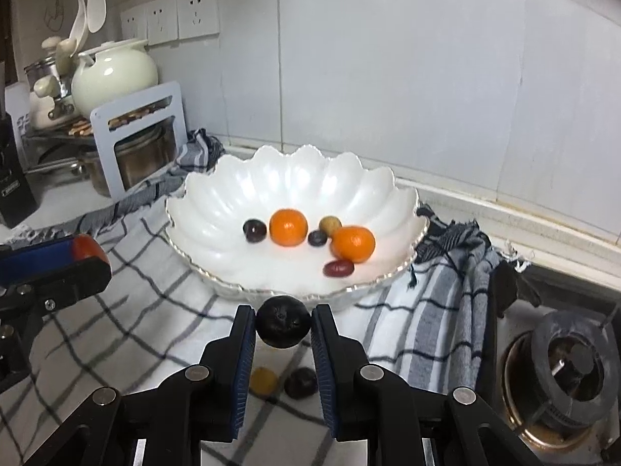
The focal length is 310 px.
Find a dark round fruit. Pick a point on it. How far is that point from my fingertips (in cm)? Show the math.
Where the fingertips would meet: pixel (285, 315), depth ≈ 12.9 cm
Dark round fruit: pixel (282, 319), depth ≈ 11.8 cm
Forward = object depth - fingertip depth = 11.8 - 12.9 = -1.1 cm
Right of the fingertips ≈ -0.1 cm
Down from the fingertips ≈ -0.2 cm
Distance = sqrt(forward^2 + right^2 + down^2) = sqrt((-1.1)^2 + (-0.1)^2 + (-0.2)^2) = 1.1 cm
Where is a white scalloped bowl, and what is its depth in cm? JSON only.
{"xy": [307, 181], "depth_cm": 44.0}
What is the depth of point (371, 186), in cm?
40.3
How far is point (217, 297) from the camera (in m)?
0.309
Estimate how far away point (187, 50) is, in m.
0.463
